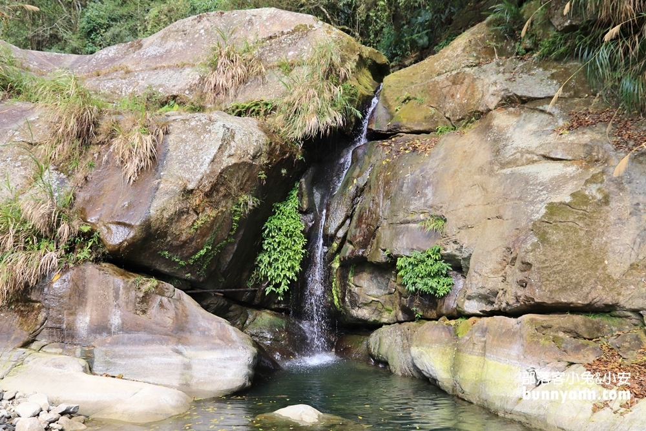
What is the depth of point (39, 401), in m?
5.246
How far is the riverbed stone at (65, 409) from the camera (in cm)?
517.2
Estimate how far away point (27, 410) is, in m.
4.992
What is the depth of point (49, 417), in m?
4.953
